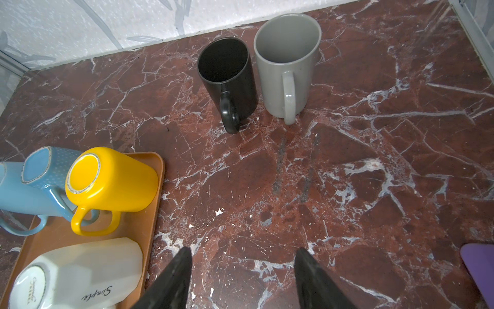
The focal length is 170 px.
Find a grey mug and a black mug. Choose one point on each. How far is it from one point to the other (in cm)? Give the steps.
Grey mug: at (287, 40), depth: about 24.8 cm
Black mug: at (223, 62), depth: about 28.8 cm
Offset in the image plane: about 9.5 cm
Depth offset = 28.8 - 24.8 = 4.0 cm
Distance = sqrt(offset in the image plane^2 + depth offset^2) = sqrt(9.5^2 + 4.0^2) = 10.3 cm
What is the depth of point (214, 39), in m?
0.413
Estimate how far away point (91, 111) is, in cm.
42.7
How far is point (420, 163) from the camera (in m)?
0.238
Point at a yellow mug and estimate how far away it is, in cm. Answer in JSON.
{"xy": [112, 182], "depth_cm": 23.0}
